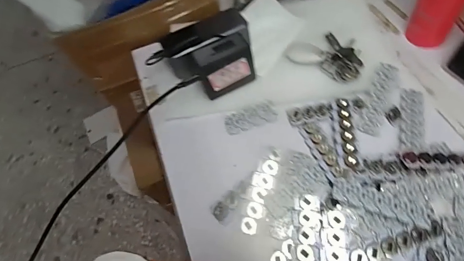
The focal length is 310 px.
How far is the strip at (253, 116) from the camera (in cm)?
43.5
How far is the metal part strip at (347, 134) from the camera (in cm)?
40.7
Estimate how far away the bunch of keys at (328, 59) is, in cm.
47.6
